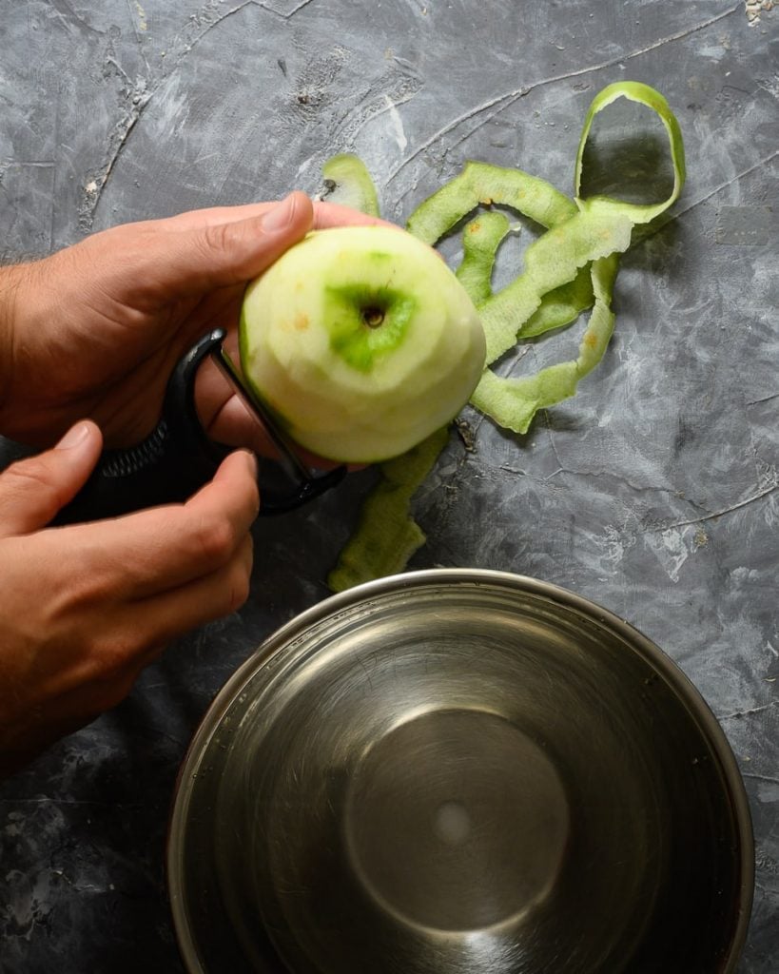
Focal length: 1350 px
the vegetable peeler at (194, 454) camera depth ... 0.44 m
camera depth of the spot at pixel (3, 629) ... 0.39 m
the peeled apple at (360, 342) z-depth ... 0.42 m
